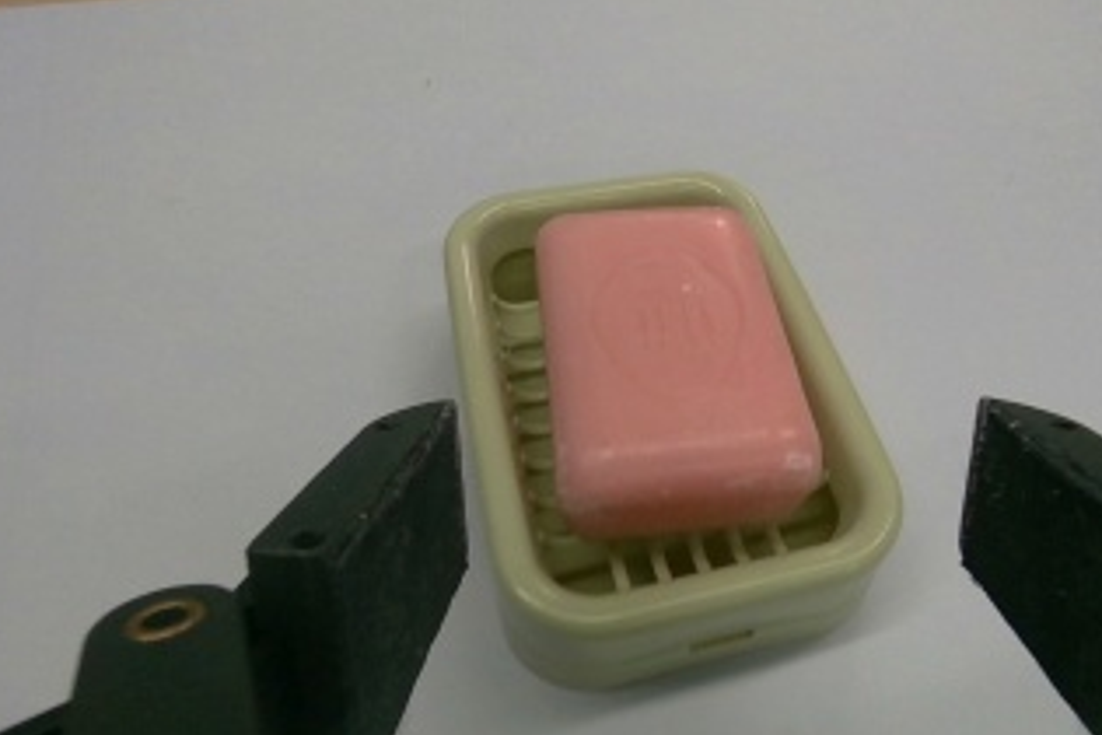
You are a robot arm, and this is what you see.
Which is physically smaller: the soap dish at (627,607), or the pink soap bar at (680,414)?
pink soap bar
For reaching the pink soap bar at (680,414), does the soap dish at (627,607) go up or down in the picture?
up
